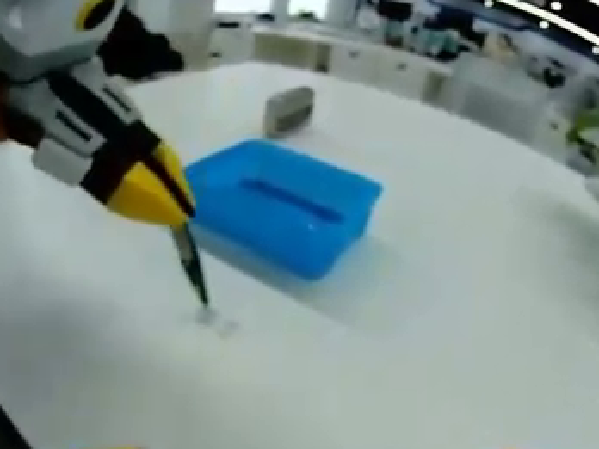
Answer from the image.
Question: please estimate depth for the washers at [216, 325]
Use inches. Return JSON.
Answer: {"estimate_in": 10.1}

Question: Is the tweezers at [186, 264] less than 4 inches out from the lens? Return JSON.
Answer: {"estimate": false}

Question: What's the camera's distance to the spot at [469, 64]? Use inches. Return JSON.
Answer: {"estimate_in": 55.7}

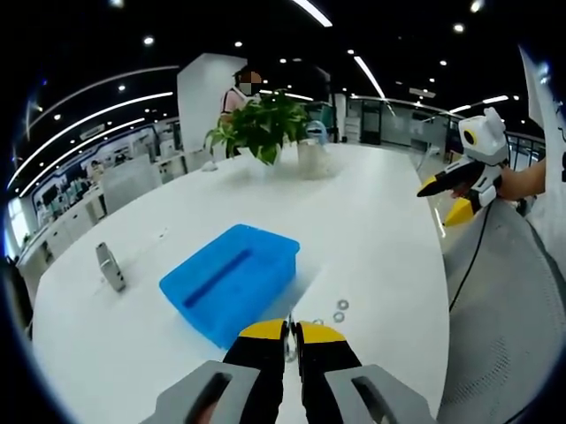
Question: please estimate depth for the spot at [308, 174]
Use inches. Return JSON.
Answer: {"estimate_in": 25.5}

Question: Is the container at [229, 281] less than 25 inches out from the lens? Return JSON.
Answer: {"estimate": true}

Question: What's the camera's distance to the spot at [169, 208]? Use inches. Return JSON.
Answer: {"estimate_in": 20.6}

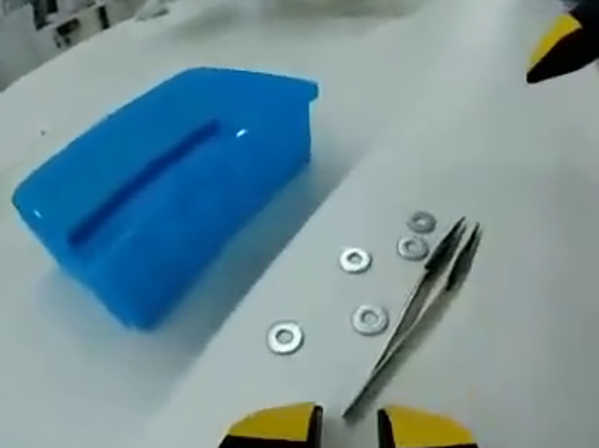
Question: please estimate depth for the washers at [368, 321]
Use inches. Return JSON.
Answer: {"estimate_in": 6.2}

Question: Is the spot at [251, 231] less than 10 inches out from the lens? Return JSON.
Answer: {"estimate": true}

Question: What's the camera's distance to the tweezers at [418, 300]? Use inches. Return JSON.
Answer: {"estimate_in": 6.4}

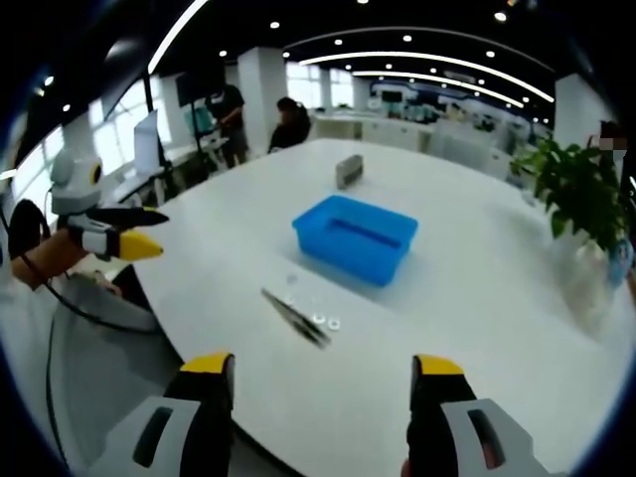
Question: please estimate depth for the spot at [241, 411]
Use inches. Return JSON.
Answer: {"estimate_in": 6.4}

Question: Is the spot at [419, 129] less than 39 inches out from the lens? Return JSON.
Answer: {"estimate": false}

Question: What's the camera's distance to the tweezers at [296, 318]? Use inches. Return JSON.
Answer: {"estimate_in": 10.1}

